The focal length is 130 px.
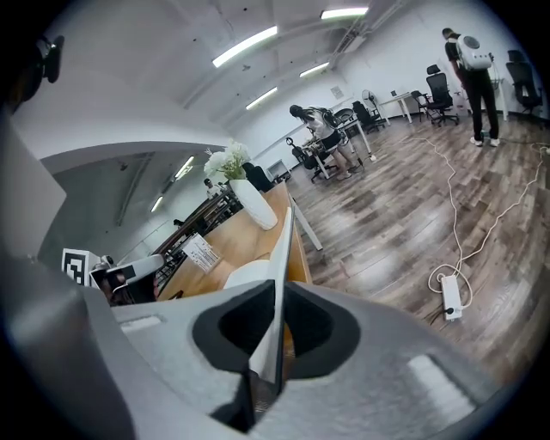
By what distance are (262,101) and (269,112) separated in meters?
0.536

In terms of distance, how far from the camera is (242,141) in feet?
16.430

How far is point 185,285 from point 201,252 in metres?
0.230

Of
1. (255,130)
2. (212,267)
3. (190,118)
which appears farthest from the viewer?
(255,130)

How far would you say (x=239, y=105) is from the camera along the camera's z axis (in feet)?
12.575

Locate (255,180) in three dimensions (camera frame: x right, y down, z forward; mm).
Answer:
(-379, -615, 2125)

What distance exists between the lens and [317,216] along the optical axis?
175.2 centimetres

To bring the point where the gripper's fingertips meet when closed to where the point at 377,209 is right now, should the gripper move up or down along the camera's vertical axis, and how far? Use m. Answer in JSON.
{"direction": "up", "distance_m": 0.127}

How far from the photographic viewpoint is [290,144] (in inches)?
102.96

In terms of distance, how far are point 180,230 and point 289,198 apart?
1210 mm

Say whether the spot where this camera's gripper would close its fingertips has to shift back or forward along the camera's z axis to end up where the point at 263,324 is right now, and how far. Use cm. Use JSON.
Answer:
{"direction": "back", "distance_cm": 2.2}

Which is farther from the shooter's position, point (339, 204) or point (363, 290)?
point (339, 204)

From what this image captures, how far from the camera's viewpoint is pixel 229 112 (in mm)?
3849

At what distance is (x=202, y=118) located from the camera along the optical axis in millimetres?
3066

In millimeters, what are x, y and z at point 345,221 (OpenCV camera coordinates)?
(741, 53, 1327)

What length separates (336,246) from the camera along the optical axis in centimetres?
115.5

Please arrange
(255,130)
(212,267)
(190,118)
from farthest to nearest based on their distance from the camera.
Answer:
1. (255,130)
2. (190,118)
3. (212,267)

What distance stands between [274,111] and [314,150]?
380.1 cm

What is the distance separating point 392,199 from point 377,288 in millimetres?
952

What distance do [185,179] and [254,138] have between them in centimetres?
341.2

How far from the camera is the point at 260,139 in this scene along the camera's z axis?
196.83 inches

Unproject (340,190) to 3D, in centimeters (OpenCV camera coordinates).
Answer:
(97.9, -40.9, 189.8)

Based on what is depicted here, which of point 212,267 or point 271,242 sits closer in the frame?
point 271,242

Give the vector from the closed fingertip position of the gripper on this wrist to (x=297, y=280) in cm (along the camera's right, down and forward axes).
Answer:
(4.0, 5.5, 9.8)

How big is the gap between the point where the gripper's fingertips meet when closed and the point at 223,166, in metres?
0.310

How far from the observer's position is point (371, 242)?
0.933 m

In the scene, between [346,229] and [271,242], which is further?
[346,229]
